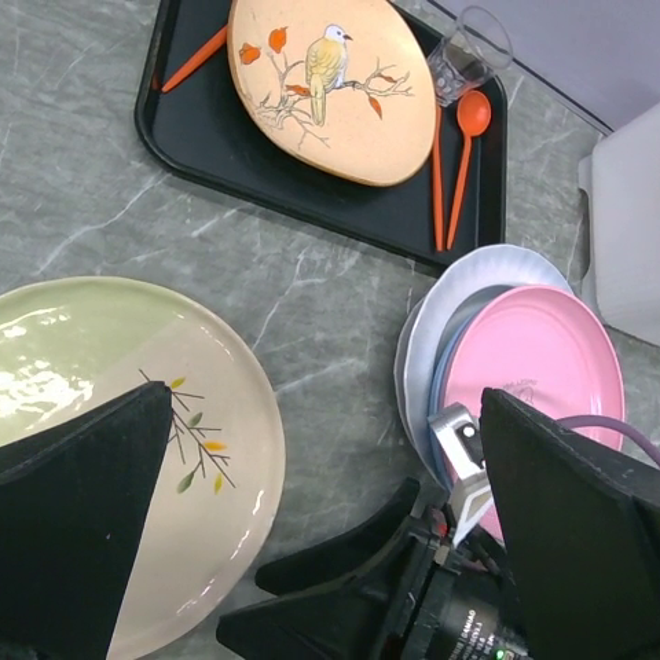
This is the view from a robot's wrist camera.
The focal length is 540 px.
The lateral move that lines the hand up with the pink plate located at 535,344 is 15.8 cm right.
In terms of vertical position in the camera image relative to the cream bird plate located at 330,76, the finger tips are further down.
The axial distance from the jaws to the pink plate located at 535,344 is 19.3 cm.
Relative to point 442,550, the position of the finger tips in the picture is higher.
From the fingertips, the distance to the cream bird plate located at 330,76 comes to 39.1 cm.
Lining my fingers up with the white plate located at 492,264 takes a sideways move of 11.8 cm right.
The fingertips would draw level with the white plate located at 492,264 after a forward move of 22.9 cm.
